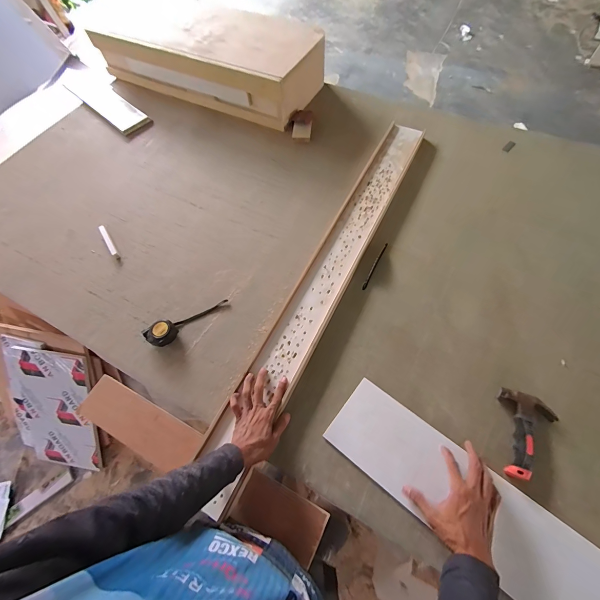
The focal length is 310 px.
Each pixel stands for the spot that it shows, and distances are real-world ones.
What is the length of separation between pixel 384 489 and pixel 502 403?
294mm

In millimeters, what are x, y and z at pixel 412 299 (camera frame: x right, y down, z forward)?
(273, -2, 749)

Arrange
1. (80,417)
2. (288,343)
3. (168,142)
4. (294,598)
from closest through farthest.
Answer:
(294,598), (288,343), (168,142), (80,417)

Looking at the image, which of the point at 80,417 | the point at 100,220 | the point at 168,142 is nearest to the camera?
the point at 100,220

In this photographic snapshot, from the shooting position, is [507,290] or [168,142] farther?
[168,142]

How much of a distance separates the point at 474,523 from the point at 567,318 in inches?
20.25

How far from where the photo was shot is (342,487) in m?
0.58

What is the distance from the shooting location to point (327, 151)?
101.6 cm

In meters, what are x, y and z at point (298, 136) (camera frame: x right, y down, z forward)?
(-0.006, -0.540, 1.017)

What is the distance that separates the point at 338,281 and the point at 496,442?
0.46 m

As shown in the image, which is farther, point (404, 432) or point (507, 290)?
point (507, 290)

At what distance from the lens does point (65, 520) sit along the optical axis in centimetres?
33.8

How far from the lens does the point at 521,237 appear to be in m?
0.80

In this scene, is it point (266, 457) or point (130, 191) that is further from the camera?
point (130, 191)

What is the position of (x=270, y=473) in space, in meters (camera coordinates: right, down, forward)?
(-0.120, 0.693, 1.231)

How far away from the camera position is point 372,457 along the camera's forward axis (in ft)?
1.95

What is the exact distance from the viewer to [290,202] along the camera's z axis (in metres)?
0.91

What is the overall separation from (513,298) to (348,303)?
1.290 ft

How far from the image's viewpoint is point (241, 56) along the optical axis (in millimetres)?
968

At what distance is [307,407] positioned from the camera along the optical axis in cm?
64.8

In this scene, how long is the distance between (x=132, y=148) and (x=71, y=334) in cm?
65.2

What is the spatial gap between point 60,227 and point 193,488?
85.4 centimetres

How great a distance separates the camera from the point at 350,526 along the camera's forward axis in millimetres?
1140
